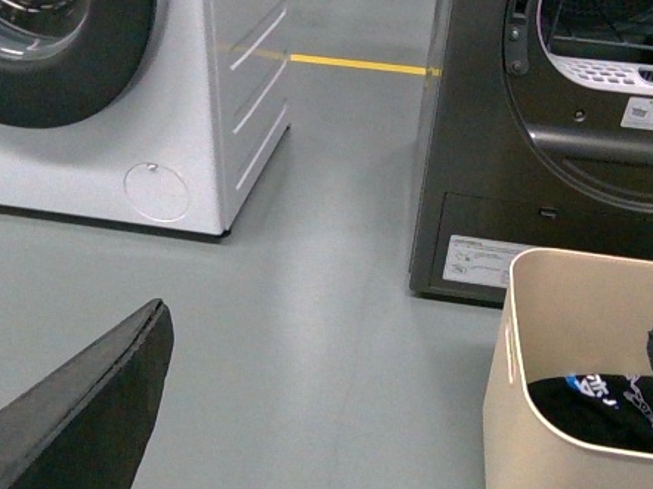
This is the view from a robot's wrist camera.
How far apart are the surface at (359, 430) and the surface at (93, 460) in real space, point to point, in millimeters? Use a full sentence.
The real-world distance between the surface at (359, 430) and the surface at (93, 460) is approximately 640 millimeters.

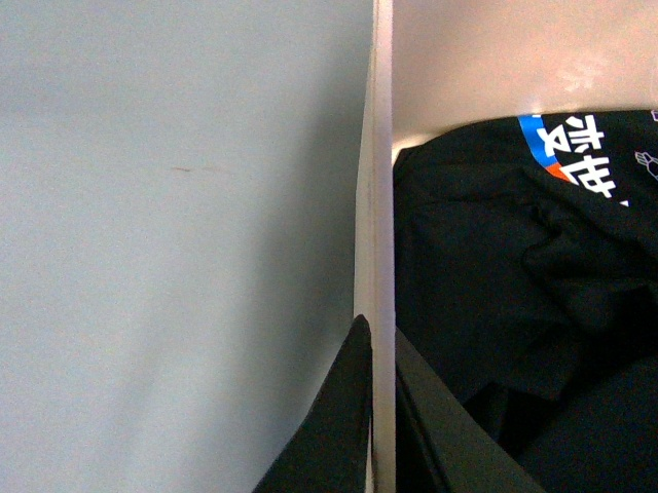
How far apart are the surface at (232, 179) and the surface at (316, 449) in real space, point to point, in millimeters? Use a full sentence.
The real-world distance between the surface at (232, 179) and the surface at (316, 449) is approximately 287 millimeters.

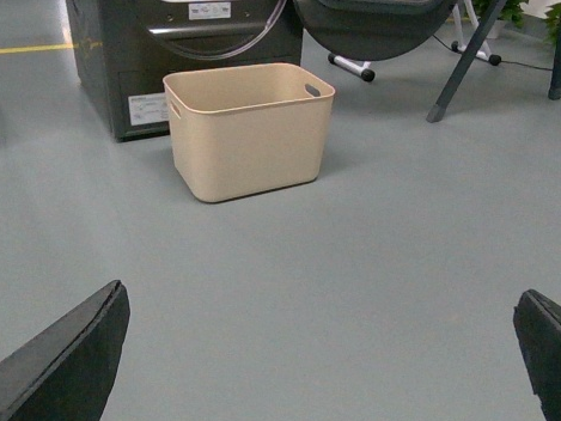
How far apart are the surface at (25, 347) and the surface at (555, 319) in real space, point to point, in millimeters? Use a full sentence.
The real-world distance between the surface at (25, 347) and the surface at (555, 319) is approximately 94 millimeters.

